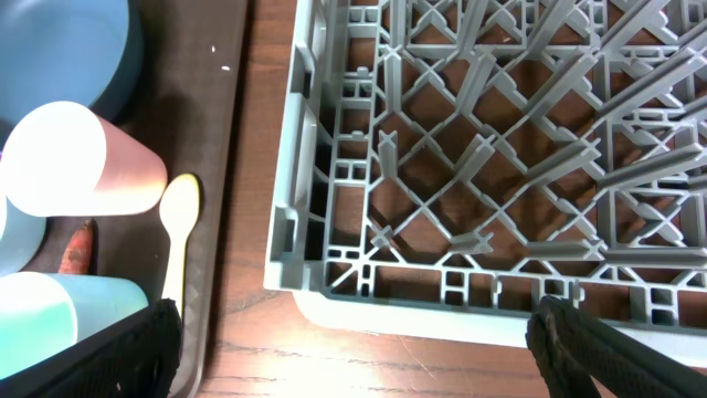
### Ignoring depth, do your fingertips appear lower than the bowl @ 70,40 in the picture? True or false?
True

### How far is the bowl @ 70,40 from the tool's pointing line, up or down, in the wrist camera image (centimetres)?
Up by 6.7 centimetres

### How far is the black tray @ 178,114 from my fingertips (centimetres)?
Roughly 29.3 centimetres

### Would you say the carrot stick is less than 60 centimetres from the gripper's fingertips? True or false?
True

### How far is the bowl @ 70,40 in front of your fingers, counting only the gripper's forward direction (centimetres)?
Roughly 30.4 centimetres

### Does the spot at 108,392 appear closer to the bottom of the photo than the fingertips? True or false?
True

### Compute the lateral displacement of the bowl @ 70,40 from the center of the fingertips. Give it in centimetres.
Left by 27.5 centimetres

